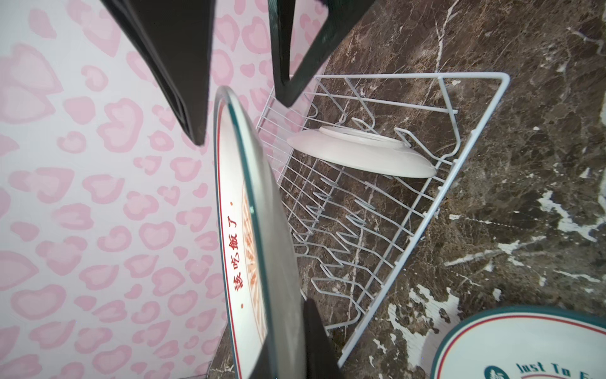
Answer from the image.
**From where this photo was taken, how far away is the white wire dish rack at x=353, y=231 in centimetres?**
It's about 37.7 centimeters away.

